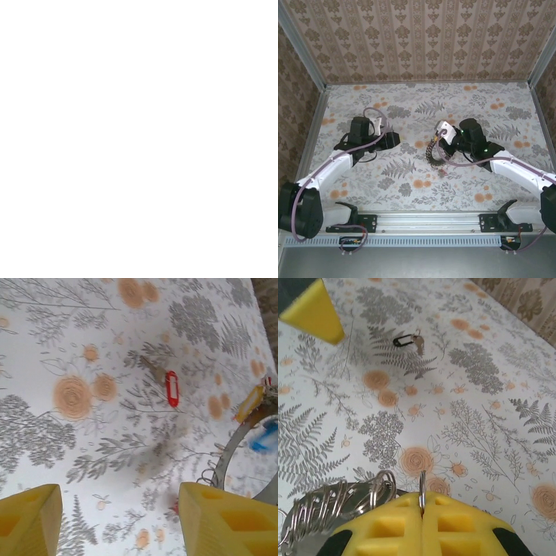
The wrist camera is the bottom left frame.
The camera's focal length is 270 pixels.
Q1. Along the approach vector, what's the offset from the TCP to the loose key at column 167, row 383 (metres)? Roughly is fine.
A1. About 0.25 metres.

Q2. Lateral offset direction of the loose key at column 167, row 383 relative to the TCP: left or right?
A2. Right.

